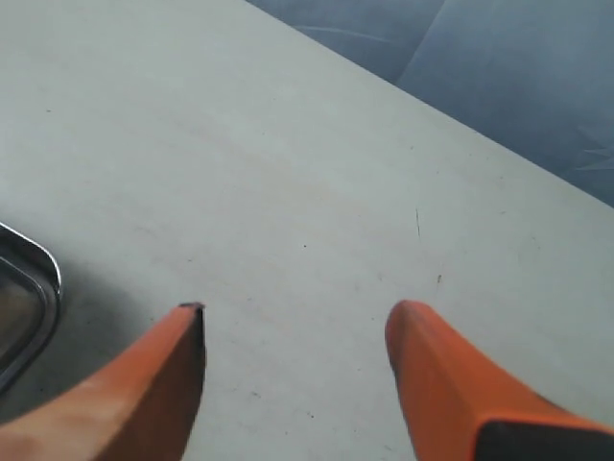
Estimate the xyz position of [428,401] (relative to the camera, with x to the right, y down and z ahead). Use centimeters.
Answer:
(2.5, 3.9, 9.6)

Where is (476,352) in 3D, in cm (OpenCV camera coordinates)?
(3.3, 2.7, 9.2)

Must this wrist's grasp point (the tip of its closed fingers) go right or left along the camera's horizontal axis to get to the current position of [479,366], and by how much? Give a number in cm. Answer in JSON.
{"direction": "right", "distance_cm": 3.2}

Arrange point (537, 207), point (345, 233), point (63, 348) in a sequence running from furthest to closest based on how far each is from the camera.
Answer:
point (537, 207), point (345, 233), point (63, 348)

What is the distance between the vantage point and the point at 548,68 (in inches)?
19.45

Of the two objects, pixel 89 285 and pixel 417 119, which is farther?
pixel 417 119

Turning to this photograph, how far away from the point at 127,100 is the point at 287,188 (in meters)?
0.174

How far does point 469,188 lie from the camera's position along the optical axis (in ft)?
1.644

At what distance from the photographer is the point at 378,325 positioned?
427 mm

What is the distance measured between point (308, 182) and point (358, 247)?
7.9 centimetres

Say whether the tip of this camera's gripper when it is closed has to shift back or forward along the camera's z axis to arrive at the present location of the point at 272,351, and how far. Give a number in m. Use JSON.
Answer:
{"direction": "forward", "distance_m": 0.279}

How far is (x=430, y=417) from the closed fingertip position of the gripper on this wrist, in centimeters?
3.7

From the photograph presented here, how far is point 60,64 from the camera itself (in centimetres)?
45.3

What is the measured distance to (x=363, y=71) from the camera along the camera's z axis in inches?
20.87

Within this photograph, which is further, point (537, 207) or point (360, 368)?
point (537, 207)

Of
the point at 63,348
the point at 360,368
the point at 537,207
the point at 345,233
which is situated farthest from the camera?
the point at 537,207

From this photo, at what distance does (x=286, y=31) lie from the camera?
20.80 inches

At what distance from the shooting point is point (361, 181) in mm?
477

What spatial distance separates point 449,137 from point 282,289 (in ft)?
0.832

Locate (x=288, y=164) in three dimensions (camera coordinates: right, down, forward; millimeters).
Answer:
(-17, -46, 467)

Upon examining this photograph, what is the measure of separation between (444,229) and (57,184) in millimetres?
362

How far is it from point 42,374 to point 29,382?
0.010 metres

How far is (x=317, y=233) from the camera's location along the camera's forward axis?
0.446 m

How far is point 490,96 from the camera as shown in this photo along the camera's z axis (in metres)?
0.556

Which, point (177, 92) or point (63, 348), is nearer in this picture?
point (63, 348)

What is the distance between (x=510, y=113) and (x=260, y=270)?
1.170 feet

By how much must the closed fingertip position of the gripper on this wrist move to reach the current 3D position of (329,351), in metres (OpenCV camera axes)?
(0.021, 0.090, 0.289)
